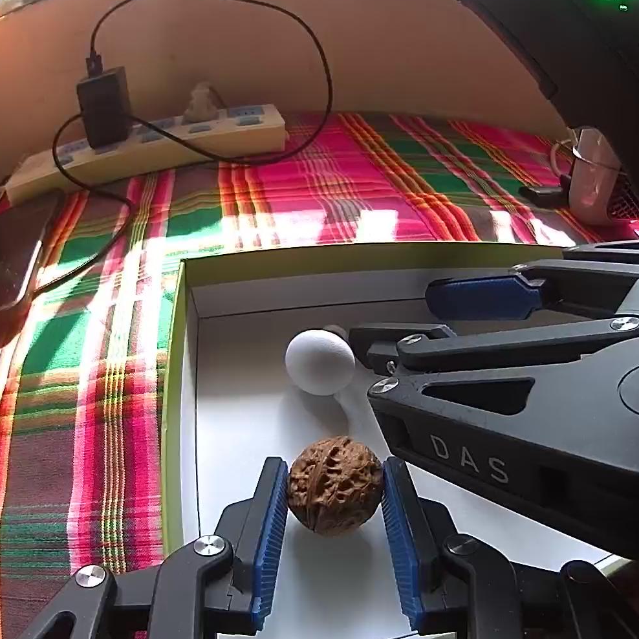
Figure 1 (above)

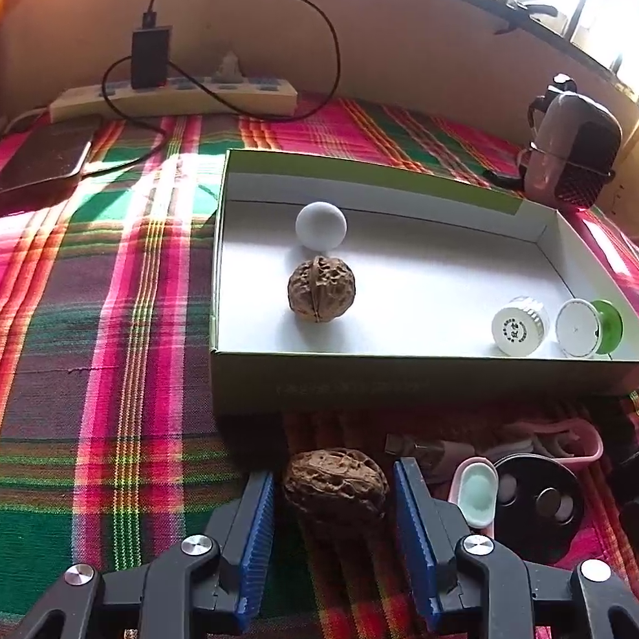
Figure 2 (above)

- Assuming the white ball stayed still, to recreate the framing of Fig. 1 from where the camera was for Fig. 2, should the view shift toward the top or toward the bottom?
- toward the top
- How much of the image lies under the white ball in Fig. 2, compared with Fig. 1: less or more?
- more
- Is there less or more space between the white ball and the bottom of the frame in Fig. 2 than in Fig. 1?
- more
